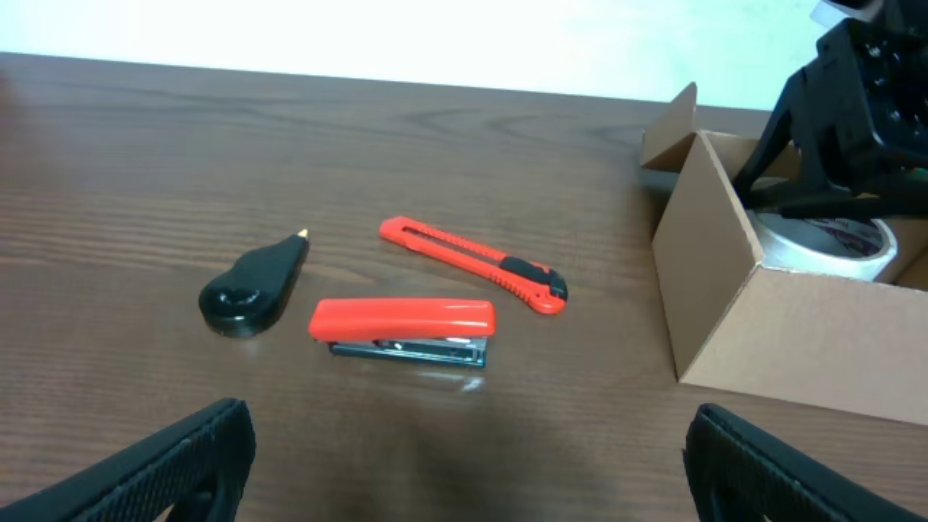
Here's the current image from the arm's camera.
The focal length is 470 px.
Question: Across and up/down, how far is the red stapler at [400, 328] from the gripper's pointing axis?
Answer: 1.4 inches left; 2.9 inches down

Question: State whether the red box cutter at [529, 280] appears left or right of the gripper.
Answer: right

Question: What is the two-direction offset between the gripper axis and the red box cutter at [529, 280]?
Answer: 1.6 inches right; 3.1 inches down

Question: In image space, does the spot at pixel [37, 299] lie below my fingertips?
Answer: no

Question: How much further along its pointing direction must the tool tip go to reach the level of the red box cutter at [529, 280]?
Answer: 8.3 inches

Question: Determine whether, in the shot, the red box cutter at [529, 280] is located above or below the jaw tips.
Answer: above

